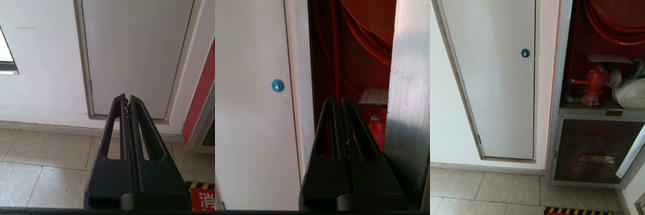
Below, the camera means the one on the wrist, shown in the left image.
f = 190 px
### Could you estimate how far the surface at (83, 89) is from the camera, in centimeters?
The surface at (83, 89) sits 122.6 cm from the camera.

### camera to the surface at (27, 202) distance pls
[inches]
The z-distance from the camera to the surface at (27, 202) is 46.2 in.

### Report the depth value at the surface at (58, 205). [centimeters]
The z-distance from the camera to the surface at (58, 205) is 115.5 cm.

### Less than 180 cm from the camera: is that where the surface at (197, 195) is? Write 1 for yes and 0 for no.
1

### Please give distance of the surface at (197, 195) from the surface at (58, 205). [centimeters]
As the crow flies, the surface at (197, 195) to the surface at (58, 205) is 84.6 cm.

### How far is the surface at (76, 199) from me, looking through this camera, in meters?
In camera coordinates, the surface at (76, 199) has a depth of 1.177 m.

